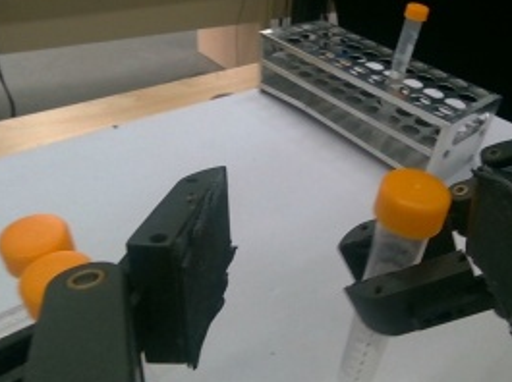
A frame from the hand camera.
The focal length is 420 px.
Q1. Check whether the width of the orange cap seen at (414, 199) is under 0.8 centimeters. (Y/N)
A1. N.

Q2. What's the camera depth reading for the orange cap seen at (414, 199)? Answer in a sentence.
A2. The picture puts the orange cap seen at (414, 199) at a depth of 11.9 centimeters.

